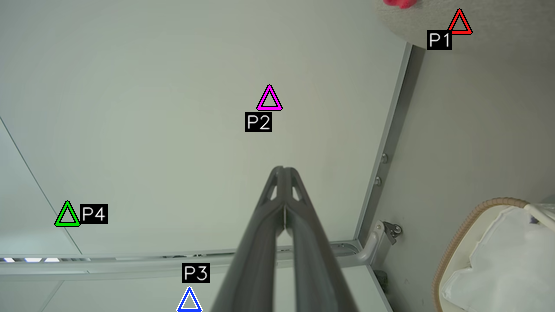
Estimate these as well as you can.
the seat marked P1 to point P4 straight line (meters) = 1.094
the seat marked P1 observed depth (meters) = 0.188
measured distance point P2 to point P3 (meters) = 0.692
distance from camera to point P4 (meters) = 0.711
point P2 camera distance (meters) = 0.618
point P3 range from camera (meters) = 0.679
